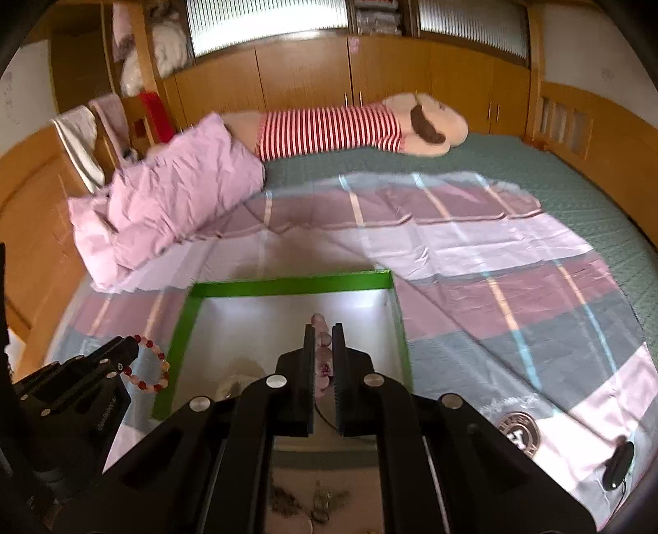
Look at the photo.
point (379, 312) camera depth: 347 mm
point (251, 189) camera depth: 613 mm
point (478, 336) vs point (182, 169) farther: Point (182, 169)
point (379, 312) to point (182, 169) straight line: 563 mm
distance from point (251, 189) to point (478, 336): 592 mm
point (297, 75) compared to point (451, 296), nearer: Point (451, 296)
